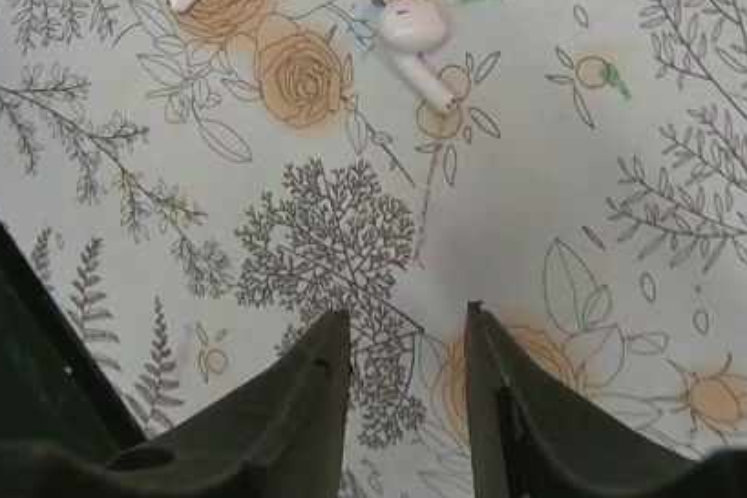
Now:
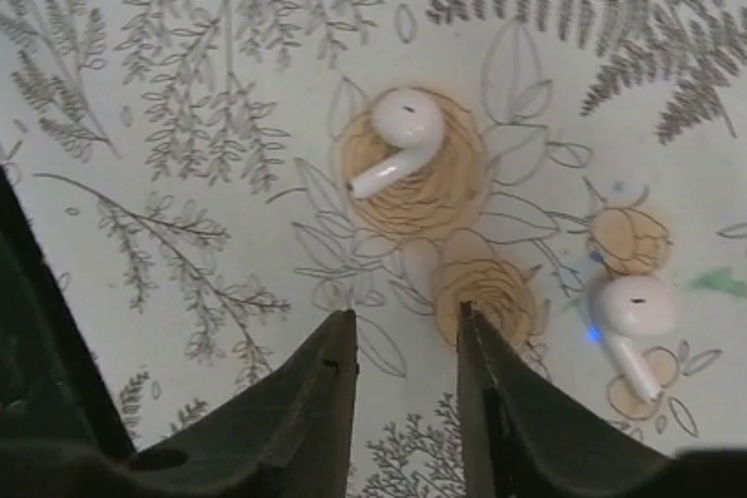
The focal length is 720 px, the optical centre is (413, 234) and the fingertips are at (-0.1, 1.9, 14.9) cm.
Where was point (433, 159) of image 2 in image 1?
out of view
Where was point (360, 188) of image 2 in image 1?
[177, 3]
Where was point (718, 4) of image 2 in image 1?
out of view
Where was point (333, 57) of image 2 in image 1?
out of view
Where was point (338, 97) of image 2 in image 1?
out of view
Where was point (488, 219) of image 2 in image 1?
out of view
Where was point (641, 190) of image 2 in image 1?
out of view
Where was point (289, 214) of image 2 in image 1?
[132, 48]
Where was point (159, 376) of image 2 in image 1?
[60, 227]
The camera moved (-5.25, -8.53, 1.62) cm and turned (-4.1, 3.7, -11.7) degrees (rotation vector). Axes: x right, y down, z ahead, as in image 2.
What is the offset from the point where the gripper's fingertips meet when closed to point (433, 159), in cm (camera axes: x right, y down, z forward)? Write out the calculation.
Match in image 1: out of view, so can't triangulate
Depth by eye: about 18.3 cm
Right of the camera = (x - centre x) * depth / focal length = (433 - 413) * 18.3 / 720 = 0.5 cm
Down from the camera = (y - centre y) * depth / focal length = (159 - 234) * 18.3 / 720 = -1.9 cm
Offset = (right, down, depth) - fingertips = (0.5, -1.9, 18.3) - (-0.1, 1.9, 14.9) = (0.6, -3.8, 3.4) cm
Is that point where the fingertips would close? no
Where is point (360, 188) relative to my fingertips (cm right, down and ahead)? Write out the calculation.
Match in image 1: (177, 3)
Lens distortion: small
Without the rotation = (177, 3) rotated by (4.1, -3.7, 11.7) degrees = (177, -111)
Parallax in y = -111 - 188 = -299 px
Pixels from centre = -111 - 234 = -345 px
Depth = (focal length * move down - pixels from centre * move ahead) / parallax = (720 * (-8.53) - (-345) * 1.62) / (-299) = (-6141.6 - (-558.9)) / (-299) = -5582.7 / (-299) = 18.7 cm
Right of the camera = (x - centre x) * depth / focal length = (360 - 413) * 18.7 / 720 = -1.4 cm
Down from the camera = (y - centre y) * depth / focal length = (188 - 234) * 18.7 / 720 = -1.2 cm
Offset = (right, down, depth) - fingertips = (-1.4, -1.2, 18.7) - (-0.1, 1.9, 14.9) = (-1.3, -3.1, 3.8) cm
Is that point where the fingertips would close? no
